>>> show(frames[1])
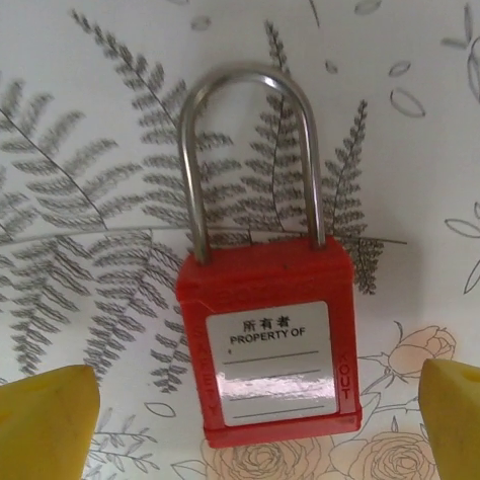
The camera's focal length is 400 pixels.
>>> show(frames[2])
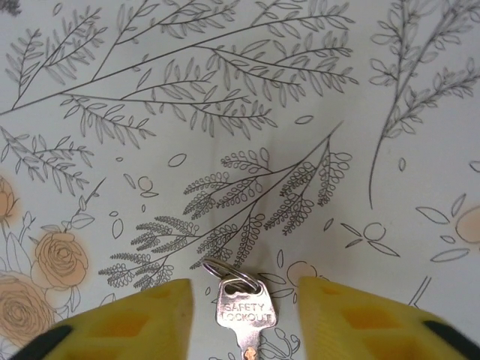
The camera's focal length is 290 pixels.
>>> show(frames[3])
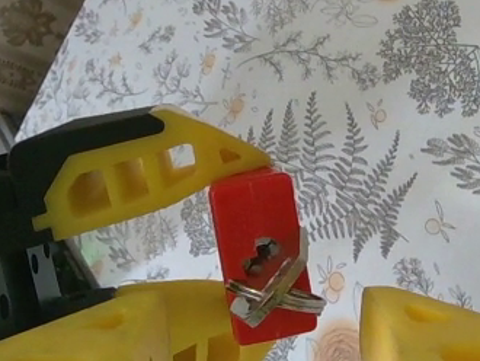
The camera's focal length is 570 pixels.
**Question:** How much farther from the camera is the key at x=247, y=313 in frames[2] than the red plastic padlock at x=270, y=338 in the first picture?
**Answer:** 2.1 centimeters

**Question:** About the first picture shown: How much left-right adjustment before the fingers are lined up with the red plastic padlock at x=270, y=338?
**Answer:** 0.3 centimeters to the right

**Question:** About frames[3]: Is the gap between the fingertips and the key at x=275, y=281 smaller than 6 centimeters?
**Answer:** Yes

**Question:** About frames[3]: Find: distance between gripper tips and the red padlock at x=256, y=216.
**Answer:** 4.3 centimeters

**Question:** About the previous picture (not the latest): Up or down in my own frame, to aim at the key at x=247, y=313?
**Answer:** Down

